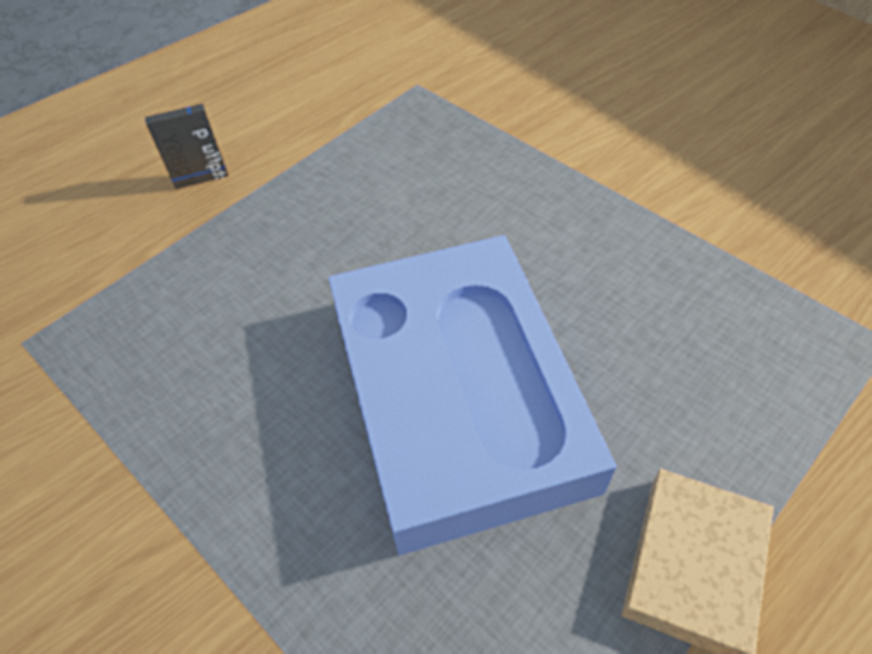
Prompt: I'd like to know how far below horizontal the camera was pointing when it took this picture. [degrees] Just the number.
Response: 54

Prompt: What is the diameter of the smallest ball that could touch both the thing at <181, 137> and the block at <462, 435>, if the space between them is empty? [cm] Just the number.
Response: 17.8

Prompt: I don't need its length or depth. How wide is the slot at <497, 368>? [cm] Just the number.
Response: 4.9

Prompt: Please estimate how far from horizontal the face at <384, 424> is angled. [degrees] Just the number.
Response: 0

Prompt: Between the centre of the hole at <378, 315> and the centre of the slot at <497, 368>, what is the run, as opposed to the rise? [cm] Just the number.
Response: 8.4

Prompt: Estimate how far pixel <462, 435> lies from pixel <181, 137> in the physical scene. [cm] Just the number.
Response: 33.1

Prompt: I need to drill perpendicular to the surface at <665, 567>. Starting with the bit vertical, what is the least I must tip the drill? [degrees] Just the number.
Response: 0

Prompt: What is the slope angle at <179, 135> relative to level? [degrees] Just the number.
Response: 90

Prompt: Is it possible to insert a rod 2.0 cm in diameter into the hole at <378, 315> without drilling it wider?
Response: Yes

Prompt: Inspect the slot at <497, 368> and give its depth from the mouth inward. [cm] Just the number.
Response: 0.9

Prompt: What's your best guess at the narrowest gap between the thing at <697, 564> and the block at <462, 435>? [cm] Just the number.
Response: 2.4

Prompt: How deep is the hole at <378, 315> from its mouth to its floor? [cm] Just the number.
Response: 1.0

